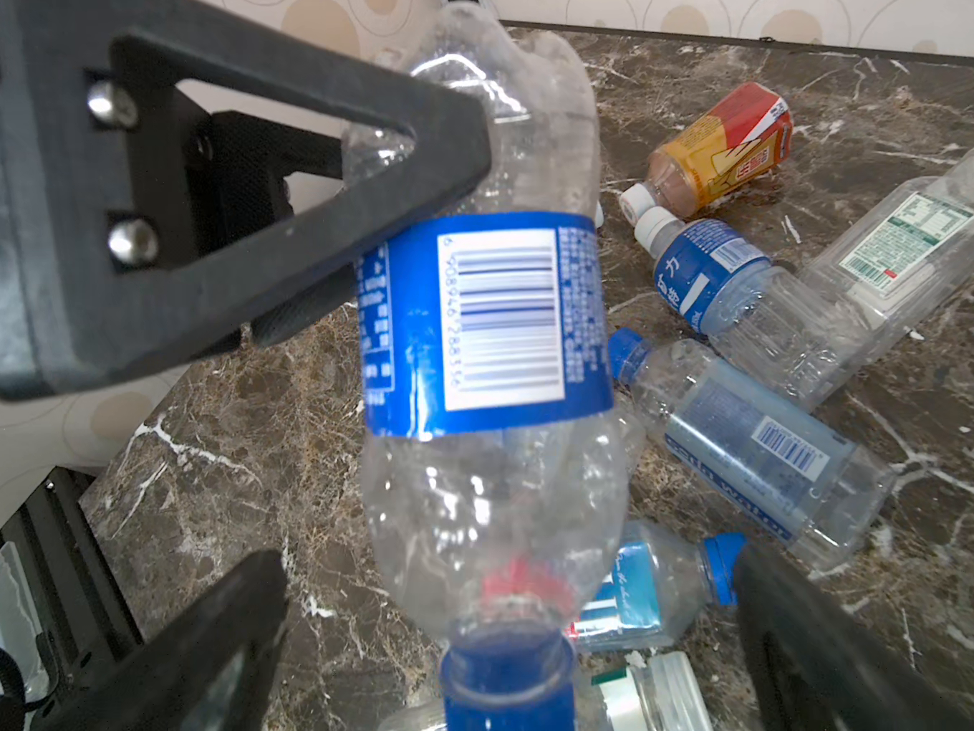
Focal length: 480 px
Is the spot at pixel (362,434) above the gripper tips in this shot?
Yes.

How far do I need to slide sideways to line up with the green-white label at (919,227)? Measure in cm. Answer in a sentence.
For the fingers to line up with the green-white label at (919,227), the hand should shift 23.8 centimeters to the right.

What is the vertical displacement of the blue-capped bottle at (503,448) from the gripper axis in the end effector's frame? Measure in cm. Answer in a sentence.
In the end effector frame, the vertical misalignment between the approach axis and the blue-capped bottle at (503,448) is 2.3 centimeters up.

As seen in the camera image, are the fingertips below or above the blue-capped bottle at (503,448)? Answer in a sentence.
In the camera image, the fingertips are below the blue-capped bottle at (503,448).

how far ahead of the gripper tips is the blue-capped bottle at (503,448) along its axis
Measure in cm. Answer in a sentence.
The forward distance from the fingertips along the tool axis to the blue-capped bottle at (503,448) is 0.8 centimeters.

